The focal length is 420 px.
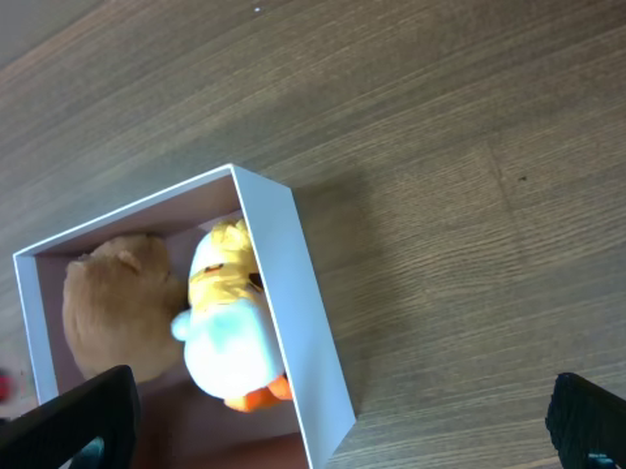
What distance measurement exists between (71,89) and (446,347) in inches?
17.05

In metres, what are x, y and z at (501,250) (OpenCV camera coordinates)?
(0.135, 0.012, 0.291)

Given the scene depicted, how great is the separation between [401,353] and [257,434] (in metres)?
0.137

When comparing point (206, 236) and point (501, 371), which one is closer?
point (501, 371)

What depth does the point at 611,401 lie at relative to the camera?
0.073 metres

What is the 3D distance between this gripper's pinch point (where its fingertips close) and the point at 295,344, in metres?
0.180

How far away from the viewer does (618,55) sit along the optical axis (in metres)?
0.273

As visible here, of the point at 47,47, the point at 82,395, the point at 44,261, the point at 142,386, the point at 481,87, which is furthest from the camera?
the point at 47,47

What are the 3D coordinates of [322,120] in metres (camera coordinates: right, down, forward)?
(0.009, -0.093, 0.347)

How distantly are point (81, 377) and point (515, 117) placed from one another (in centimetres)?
37.3

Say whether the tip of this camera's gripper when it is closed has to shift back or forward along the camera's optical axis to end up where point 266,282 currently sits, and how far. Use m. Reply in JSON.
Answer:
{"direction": "forward", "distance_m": 0.164}

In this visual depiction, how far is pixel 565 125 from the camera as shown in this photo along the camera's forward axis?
282 mm

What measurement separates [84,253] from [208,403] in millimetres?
158

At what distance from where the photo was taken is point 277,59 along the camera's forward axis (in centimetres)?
36.6

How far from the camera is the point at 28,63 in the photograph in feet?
1.536

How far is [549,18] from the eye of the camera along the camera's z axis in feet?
0.954

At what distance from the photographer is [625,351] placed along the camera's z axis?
0.851 feet

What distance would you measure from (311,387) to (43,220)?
0.336 meters

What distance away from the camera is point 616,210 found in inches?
10.52

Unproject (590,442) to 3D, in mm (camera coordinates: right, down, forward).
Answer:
(54, 40, 77)

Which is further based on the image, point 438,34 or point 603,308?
point 438,34

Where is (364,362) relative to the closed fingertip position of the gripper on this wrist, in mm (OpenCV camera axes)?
(31, 63, 226)

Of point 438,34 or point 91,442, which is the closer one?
point 91,442

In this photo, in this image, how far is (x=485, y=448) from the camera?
28.5cm

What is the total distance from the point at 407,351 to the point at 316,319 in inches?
2.82

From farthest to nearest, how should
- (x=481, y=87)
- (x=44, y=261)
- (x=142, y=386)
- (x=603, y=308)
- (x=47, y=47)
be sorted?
(x=47, y=47) > (x=142, y=386) > (x=44, y=261) > (x=481, y=87) > (x=603, y=308)

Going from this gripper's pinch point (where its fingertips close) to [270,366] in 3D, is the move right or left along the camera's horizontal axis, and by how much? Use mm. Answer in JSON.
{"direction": "left", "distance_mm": 36}
